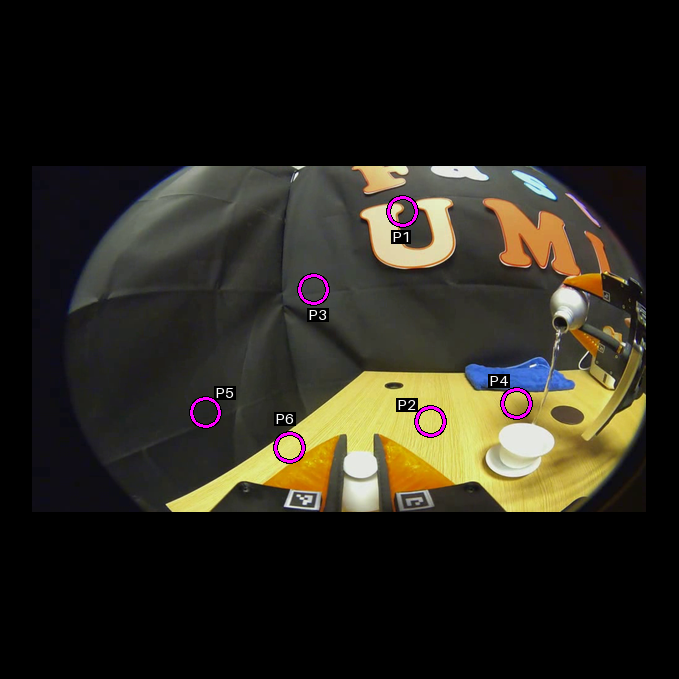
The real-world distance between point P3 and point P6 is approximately 22.8 inches.
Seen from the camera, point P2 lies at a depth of 13.1 inches.
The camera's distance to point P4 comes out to 12.0 inches.
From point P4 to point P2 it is 9.6 inches.
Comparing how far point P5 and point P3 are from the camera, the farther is point P3.
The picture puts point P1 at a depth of 21.0 inches.
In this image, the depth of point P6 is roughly 10.9 inches.
